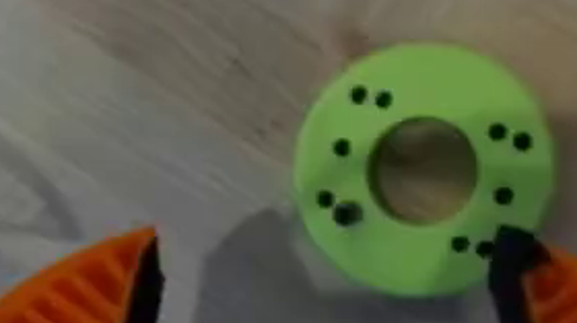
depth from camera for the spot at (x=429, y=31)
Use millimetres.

273 millimetres

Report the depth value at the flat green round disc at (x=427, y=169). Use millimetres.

270 millimetres

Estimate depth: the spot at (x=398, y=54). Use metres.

0.257 metres

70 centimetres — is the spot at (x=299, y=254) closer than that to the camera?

yep

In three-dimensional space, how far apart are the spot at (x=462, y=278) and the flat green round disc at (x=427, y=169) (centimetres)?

4.2 centimetres

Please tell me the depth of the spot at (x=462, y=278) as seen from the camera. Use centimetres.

25.0 centimetres

